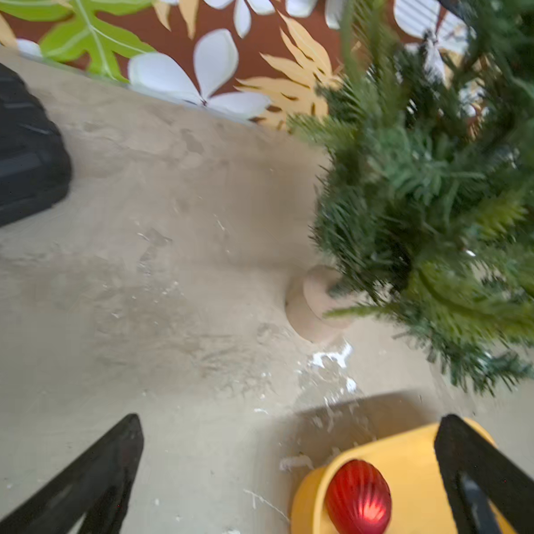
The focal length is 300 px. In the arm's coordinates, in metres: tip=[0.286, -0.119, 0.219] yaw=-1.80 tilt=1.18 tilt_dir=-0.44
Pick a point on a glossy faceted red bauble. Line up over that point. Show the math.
Glossy faceted red bauble: at (357, 494)
Spot straight below the gripper: (176, 480)
Gap right in the image ≈ 0.141 m
Gap up in the image ≈ -0.008 m
Image right, in the arm's axes = (cos(yaw), sin(yaw)) = (cos(-1.80), sin(-1.80)) = (-0.227, -0.974)
Image up, in the arm's axes = (-sin(yaw), cos(yaw)) = (0.974, -0.227)
Move = gap right × image right + gap up × image up = 0.141 × (-0.227, -0.974) + (-0.008) × (0.974, -0.227) = (-0.040, -0.136) m
Goal = tip + move = (0.286, -0.119) + (-0.040, -0.136) = (0.246, -0.255) m
Distance to move = √((-0.040)² + (-0.136)²) = 0.142 m
Lined up to begin with (within 0.02 m)? 0.142 ≥ 0.02, so no
